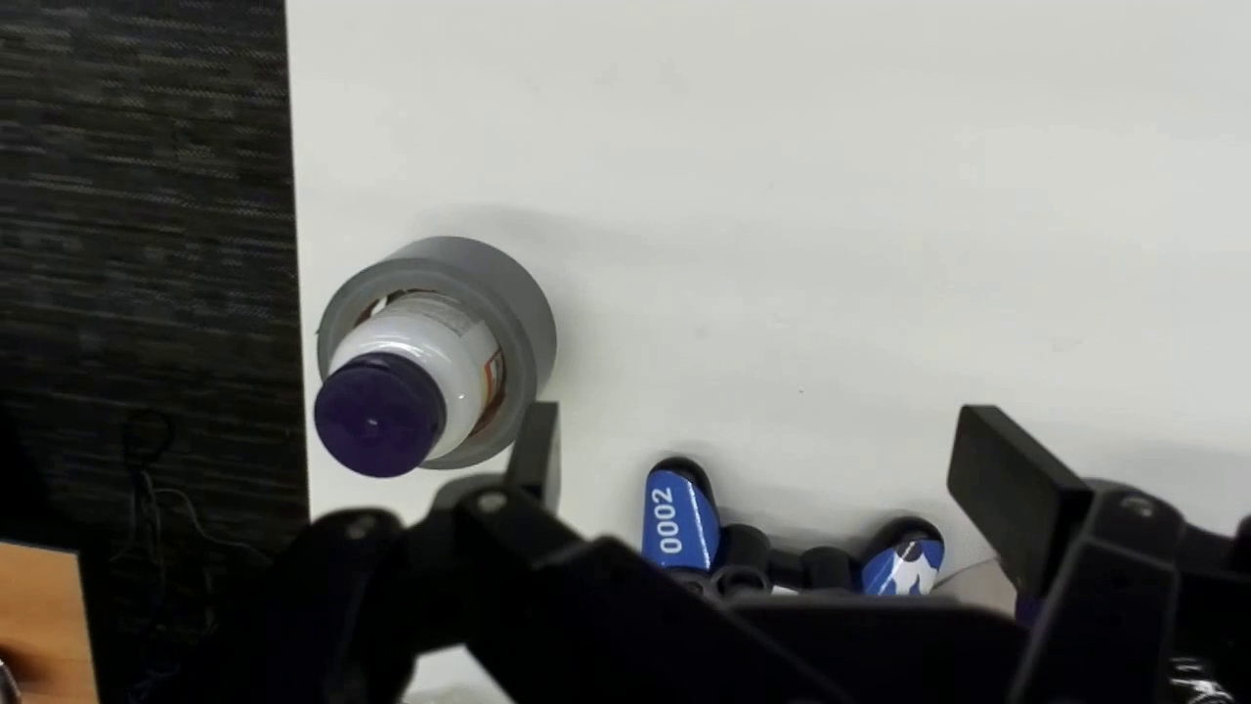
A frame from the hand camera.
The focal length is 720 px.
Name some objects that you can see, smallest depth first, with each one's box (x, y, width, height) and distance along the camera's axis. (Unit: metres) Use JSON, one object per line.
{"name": "white bottle purple cap", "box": [314, 352, 133, 126], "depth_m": 0.249}
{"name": "gray duct tape roll", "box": [318, 237, 239, 232], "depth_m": 0.310}

